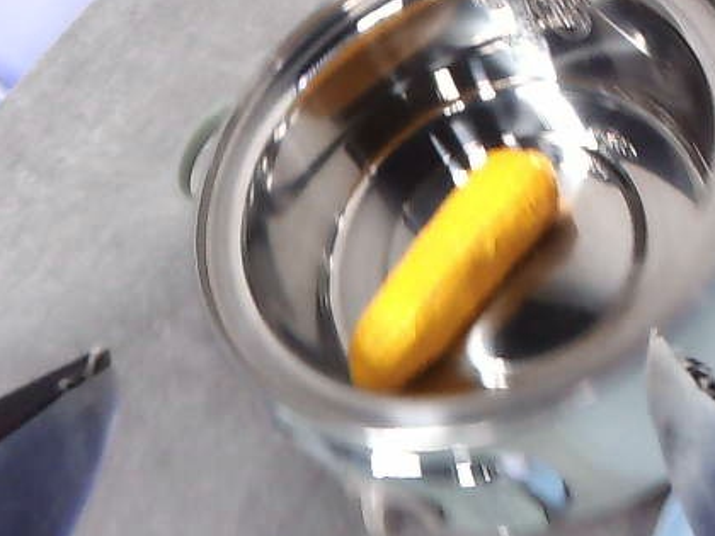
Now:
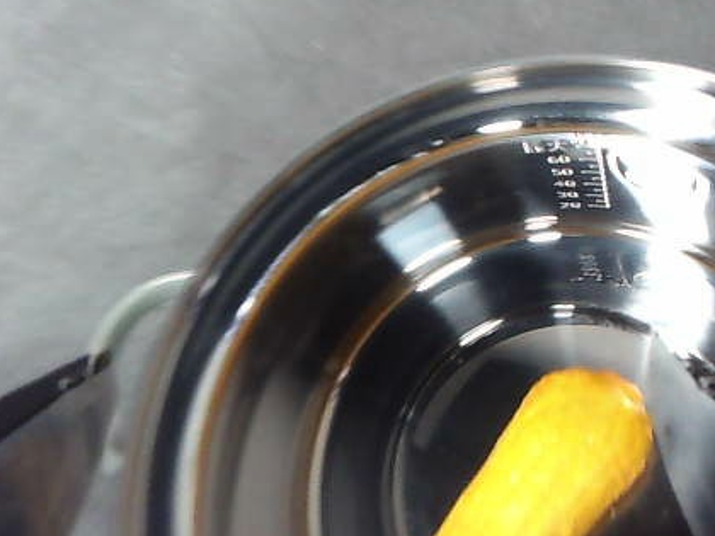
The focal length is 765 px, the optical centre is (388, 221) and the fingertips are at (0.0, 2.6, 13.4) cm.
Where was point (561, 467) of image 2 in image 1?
[486, 199]
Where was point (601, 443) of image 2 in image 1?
[515, 184]
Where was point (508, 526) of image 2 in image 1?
[450, 238]
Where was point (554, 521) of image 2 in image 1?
[480, 232]
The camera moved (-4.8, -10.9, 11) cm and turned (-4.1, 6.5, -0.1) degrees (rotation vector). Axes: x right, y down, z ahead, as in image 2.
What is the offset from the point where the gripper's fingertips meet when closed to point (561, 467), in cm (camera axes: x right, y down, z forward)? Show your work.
Match in image 1: (486, 199)
Lens distortion: small
Without the rotation = (486, 199) rotated by (4.1, -6.5, 0.1) degrees = (399, 144)
Shift in y = 144 − 467 = -323 px
Pixels from centre = 144 − 221 = -77 px
Depth = (focal length × move down − pixels from centre × move ahead) ÷ shift = (765 × (-10.9) − (-77) × 11) ÷ (-323) = (-8338.5 − (-847)) ÷ (-323) = -7491.5 ÷ (-323) = 23.2 cm
Right of the camera = (x − centre x) × depth ÷ focal length = (561 − 388) × 23.2 ÷ 765 = 5.2 cm
Down from the camera = (y − centre y) × depth ÷ focal length = (467 − 221) × 23.2 ÷ 765 = 7.5 cm
Offset = (right, down, depth) − fingertips = (5.2, 7.5, 23.2) − (0.0, 2.6, 13.4) = (5.2, 4.9, 9.8) cm
Between the fingers? no
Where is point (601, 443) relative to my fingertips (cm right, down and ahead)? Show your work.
Match in image 1: (515, 184)
Lens distortion: small
Without the rotation = (515, 184) rotated by (4.1, -6.5, 0.1) degrees = (428, 130)
Shift in y = 130 − 443 = -313 px
Pixels from centre = 130 − 221 = -91 px
Depth = (focal length × move down − pixels from centre × move ahead) ÷ shift = (765 × (-10.9) − (-91) × 11) ÷ (-313) = (-8338.5 − (-1001)) ÷ (-313) = -7337.5 ÷ (-313) = 23.4 cm
Right of the camera = (x − centre x) × depth ÷ focal length = (601 − 388) × 23.4 ÷ 765 = 6.5 cm
Down from the camera = (y − centre y) × depth ÷ focal length = (443 − 221) × 23.4 ÷ 765 = 6.8 cm
Offset = (right, down, depth) − fingertips = (6.5, 6.8, 23.4) − (0.0, 2.6, 13.4) = (6.5, 4.2, 10.0) cm
Between the fingers? no
